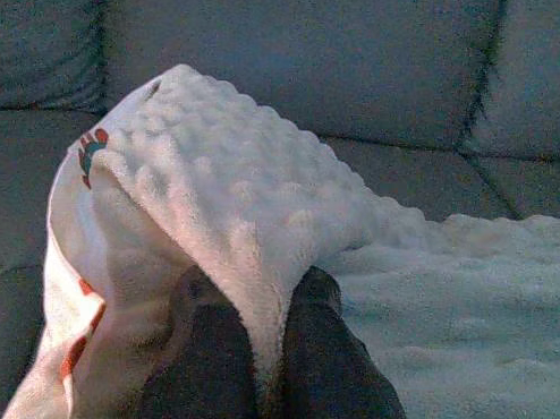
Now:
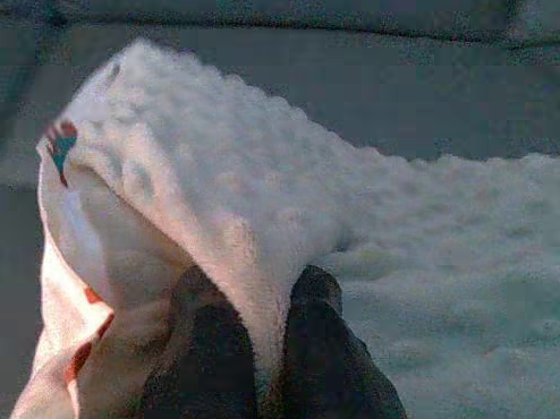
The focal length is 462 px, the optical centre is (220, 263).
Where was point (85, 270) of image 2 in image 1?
moved
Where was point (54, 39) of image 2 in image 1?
hidden
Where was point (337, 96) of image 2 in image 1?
hidden
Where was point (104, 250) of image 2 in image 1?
moved
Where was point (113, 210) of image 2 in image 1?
moved
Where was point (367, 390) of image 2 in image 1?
on the gripper
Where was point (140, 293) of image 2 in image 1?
moved
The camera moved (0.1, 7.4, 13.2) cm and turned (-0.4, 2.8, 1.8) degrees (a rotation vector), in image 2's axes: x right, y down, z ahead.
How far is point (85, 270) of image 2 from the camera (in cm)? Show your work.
Match in image 1: it moved, so can't triangulate
Estimated depth ≈ 10.0 cm
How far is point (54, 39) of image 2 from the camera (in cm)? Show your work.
Match in image 1: hidden, so can't triangulate
Estimated depth ≈ 49.0 cm
